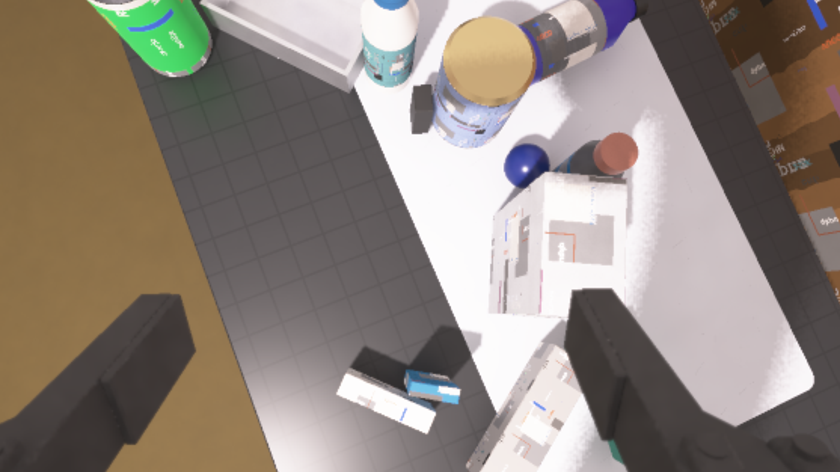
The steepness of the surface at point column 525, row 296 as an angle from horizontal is 90 degrees.
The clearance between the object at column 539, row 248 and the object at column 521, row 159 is 1 inch.
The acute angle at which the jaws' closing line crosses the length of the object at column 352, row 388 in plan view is 24 degrees.
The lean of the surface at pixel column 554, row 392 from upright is 90 degrees.
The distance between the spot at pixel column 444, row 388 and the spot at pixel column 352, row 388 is 3 inches.
